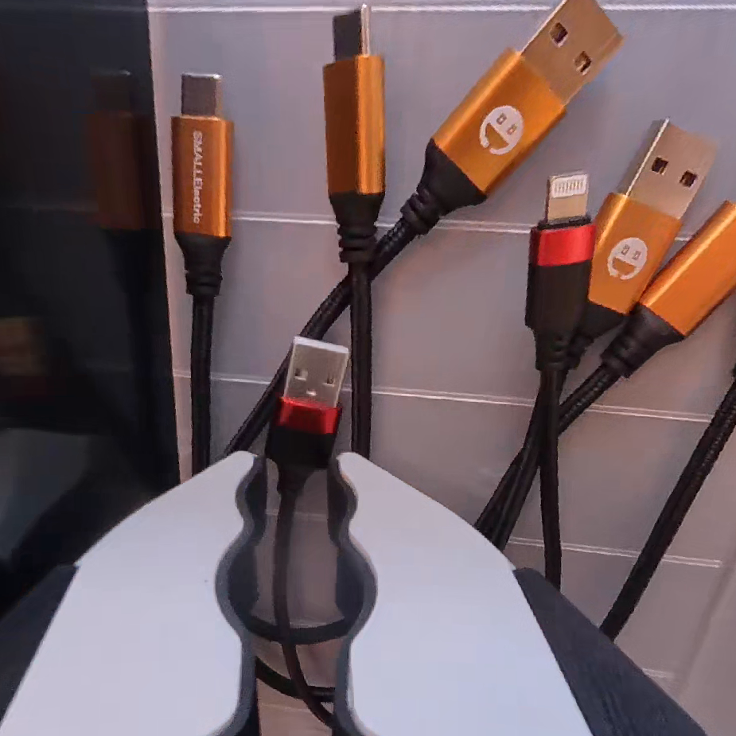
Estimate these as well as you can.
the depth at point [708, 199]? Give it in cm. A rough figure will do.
13 cm
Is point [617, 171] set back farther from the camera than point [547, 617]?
yes
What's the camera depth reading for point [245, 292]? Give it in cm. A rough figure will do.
14 cm
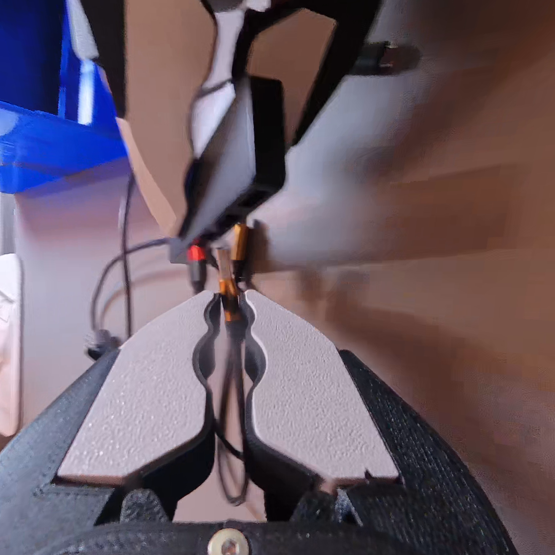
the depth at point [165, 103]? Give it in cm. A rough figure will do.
12 cm
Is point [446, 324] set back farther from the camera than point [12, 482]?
yes
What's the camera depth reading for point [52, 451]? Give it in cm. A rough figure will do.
6 cm
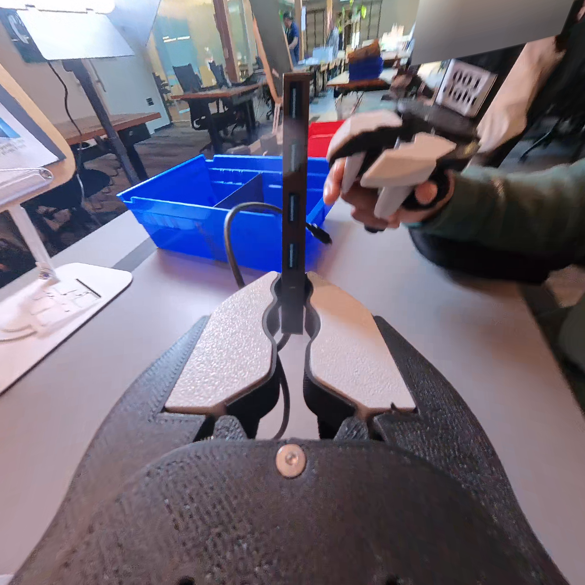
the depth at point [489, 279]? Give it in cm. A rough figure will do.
33 cm
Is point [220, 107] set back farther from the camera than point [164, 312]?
yes
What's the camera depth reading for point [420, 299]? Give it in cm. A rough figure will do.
31 cm
